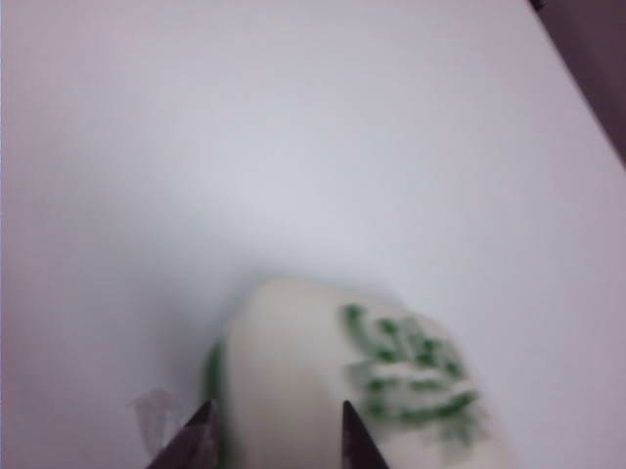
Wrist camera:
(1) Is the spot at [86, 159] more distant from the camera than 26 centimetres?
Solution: nope
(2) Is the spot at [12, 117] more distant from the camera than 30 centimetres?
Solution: nope
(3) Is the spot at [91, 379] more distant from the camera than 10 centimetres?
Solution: yep
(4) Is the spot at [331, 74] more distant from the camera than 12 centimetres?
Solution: yep
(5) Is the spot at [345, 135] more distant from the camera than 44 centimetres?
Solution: nope
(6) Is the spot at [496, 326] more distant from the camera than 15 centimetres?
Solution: yep
